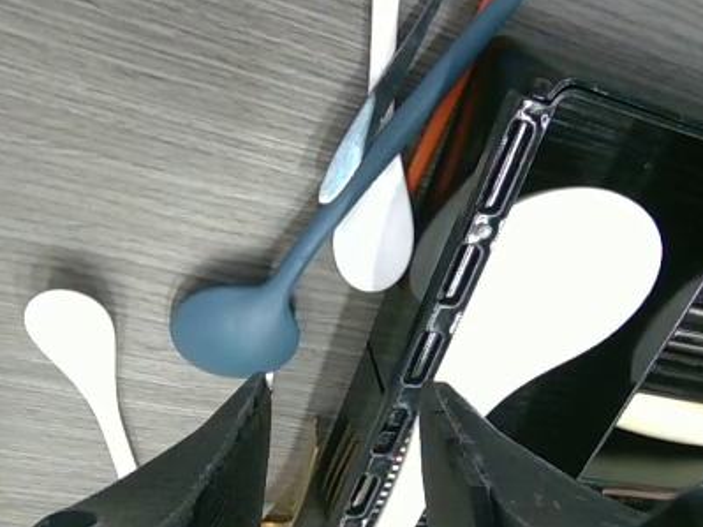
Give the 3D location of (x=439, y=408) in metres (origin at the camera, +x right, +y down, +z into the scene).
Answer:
(0.016, 0.026, 0.122)

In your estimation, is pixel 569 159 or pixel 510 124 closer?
pixel 510 124

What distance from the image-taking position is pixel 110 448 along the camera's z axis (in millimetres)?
248

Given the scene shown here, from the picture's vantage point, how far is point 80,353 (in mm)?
223

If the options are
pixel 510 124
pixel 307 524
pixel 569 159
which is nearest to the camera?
pixel 510 124

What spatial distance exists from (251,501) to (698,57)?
19.2 centimetres

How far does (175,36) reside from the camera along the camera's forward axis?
0.624ft

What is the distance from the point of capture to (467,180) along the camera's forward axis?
0.179m

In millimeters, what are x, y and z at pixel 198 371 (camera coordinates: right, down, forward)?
(-54, 38, 244)

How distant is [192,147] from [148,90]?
0.020 metres

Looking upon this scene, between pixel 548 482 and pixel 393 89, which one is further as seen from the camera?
pixel 393 89

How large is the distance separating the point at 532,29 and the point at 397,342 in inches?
3.95

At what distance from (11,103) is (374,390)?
13.5 centimetres

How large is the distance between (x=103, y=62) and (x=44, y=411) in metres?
0.125

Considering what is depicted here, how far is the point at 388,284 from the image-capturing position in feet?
0.722

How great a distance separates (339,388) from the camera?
0.840 ft

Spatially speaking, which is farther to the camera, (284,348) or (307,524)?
(307,524)

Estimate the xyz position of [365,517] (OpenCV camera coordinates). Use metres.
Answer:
(0.005, 0.082, 0.219)

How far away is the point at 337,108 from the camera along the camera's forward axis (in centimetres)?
20.6

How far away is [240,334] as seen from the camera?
0.730ft

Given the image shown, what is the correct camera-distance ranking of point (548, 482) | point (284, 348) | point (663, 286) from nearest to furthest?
point (548, 482), point (663, 286), point (284, 348)

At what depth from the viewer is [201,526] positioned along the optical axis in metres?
0.077

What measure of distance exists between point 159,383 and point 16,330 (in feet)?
0.162
